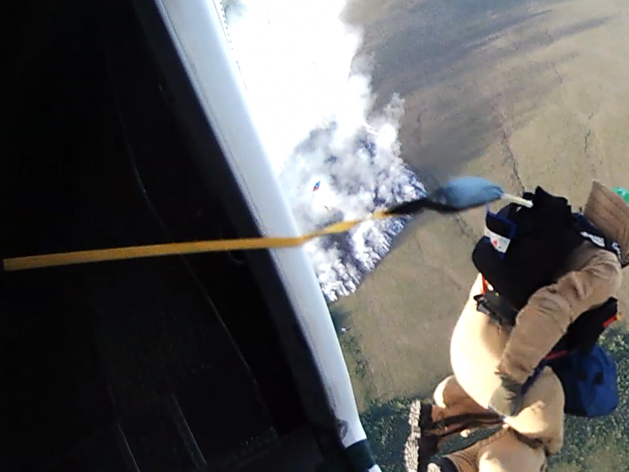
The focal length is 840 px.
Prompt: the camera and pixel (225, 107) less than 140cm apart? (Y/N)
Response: N

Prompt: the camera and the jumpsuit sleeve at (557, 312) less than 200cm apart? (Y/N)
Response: N

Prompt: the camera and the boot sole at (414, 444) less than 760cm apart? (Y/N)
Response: Y

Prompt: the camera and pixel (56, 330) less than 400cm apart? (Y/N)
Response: Y

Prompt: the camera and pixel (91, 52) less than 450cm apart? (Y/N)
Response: Y

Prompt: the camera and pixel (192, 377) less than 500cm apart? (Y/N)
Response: Y

